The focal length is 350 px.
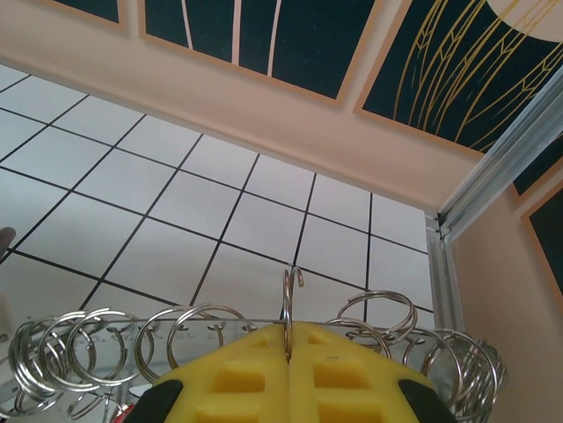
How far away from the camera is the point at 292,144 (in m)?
0.606

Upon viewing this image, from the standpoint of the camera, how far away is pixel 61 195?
1.409 feet

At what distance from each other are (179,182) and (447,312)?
1.342ft

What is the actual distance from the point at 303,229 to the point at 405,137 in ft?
0.752

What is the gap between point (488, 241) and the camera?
52.3 cm

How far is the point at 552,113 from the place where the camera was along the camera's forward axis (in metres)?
0.458

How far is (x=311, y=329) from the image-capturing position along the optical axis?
84mm

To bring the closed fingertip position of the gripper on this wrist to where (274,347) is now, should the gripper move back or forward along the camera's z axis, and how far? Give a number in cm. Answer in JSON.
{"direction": "back", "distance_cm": 1.7}

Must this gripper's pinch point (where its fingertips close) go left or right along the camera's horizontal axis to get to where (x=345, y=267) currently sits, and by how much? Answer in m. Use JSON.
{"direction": "right", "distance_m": 0.084}

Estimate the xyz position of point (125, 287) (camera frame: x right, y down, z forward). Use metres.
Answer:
(-0.168, 0.078, 0.373)

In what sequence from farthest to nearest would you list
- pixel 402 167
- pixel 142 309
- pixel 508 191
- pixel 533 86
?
pixel 402 167
pixel 508 191
pixel 533 86
pixel 142 309

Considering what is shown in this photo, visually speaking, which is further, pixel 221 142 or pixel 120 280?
pixel 221 142

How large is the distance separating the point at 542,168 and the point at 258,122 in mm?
425

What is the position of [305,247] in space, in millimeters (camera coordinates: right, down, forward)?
(33, 43, 473)

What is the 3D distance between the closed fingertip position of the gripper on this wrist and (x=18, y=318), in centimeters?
34.8

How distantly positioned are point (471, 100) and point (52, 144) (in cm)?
59.5

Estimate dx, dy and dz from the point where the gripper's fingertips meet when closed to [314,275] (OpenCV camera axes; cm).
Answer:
(4.0, 4.2, 35.2)

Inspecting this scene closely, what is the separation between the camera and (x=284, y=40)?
1.614ft

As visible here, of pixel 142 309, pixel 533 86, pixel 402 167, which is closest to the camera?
pixel 142 309

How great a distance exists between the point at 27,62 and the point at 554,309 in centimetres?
85.3

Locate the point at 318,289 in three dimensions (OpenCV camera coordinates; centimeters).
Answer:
(4.6, 9.2, 43.3)

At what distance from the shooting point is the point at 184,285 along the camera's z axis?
1.284 ft

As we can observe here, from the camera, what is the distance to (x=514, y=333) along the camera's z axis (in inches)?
16.31

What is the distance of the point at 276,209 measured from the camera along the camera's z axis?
1.659ft

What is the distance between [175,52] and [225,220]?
0.930ft

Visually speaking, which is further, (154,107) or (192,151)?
(154,107)

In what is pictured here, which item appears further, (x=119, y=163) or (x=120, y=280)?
(x=119, y=163)
